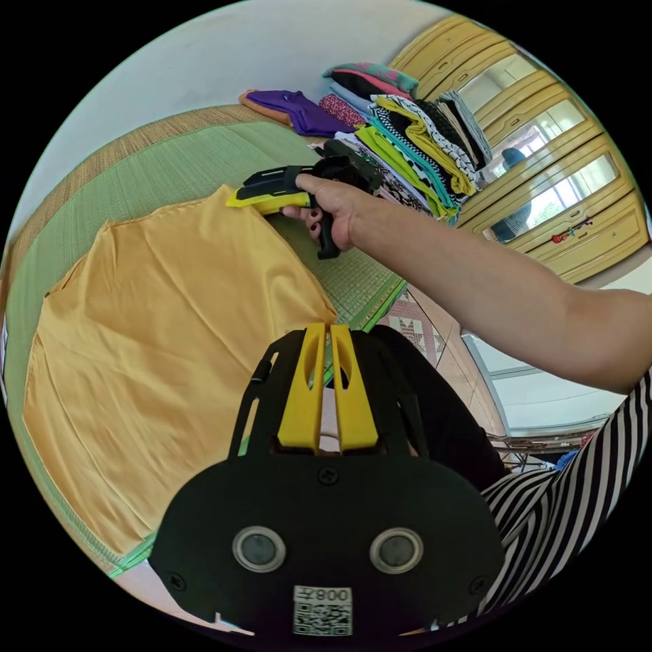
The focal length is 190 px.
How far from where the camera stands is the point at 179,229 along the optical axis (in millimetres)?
348

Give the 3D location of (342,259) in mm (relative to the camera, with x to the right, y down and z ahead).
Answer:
(46, -214, 540)

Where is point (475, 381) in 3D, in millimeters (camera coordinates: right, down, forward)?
(2019, 662, 2106)

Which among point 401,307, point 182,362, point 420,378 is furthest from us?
point 401,307

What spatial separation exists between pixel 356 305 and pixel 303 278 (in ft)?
0.556

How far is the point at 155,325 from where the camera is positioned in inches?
11.16

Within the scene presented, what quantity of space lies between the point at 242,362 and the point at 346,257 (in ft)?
1.351

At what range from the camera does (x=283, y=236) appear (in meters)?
0.477

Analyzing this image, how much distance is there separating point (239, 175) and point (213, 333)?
1.821 feet

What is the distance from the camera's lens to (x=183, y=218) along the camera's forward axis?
0.359 meters

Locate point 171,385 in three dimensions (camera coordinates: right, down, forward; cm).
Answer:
(-28.5, 9.6, 27.5)

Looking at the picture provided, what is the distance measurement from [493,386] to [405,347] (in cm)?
303.8

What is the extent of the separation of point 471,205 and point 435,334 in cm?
137.7

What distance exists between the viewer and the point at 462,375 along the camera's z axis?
1.983 meters

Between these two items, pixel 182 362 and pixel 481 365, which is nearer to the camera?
pixel 182 362

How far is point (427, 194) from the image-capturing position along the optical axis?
2.021ft

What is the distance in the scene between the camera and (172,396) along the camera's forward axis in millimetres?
270

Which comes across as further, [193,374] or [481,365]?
[481,365]

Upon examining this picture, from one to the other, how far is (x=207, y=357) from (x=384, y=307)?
48.9cm

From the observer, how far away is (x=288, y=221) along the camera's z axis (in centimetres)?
49.4

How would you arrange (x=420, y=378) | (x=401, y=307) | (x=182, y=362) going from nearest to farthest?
(x=182, y=362)
(x=420, y=378)
(x=401, y=307)

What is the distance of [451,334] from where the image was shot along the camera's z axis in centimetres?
203.5

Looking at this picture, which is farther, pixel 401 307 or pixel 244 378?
pixel 401 307
